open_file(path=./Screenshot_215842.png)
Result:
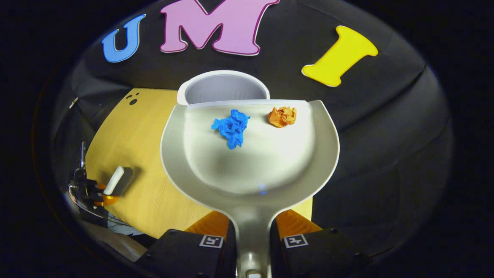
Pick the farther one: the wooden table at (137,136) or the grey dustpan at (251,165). wooden table
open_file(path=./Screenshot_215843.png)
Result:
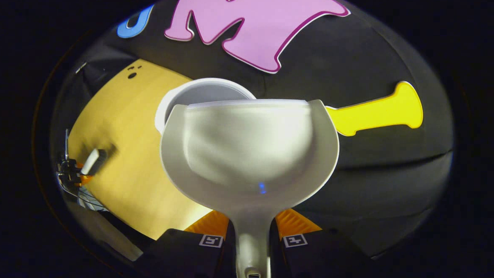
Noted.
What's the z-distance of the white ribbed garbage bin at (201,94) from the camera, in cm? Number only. 32.6
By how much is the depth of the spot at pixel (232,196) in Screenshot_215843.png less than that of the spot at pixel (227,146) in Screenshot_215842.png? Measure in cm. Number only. 3.6
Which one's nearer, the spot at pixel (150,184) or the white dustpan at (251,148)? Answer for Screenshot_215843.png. white dustpan at (251,148)
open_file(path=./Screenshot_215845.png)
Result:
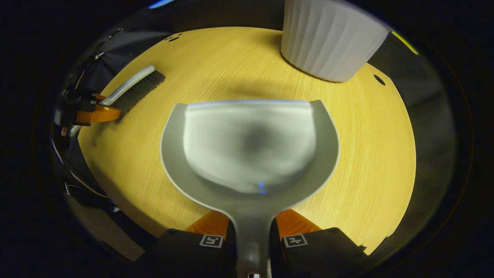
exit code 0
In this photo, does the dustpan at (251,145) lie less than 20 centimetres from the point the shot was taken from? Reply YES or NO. YES
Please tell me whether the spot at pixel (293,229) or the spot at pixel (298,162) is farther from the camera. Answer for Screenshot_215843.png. spot at pixel (298,162)
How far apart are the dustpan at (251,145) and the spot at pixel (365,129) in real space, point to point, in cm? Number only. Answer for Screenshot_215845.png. 22.0
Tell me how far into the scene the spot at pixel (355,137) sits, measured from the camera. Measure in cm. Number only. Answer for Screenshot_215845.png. 17.8
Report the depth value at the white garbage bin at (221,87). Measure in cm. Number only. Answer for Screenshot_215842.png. 43.8
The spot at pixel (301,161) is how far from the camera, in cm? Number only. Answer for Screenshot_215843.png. 16.0
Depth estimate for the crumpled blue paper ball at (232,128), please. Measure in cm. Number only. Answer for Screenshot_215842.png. 17.6
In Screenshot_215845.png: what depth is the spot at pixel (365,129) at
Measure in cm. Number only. 18.1
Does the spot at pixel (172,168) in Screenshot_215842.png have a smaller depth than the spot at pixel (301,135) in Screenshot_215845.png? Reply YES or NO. YES
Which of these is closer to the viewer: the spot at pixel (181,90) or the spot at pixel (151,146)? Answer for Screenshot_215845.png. spot at pixel (151,146)
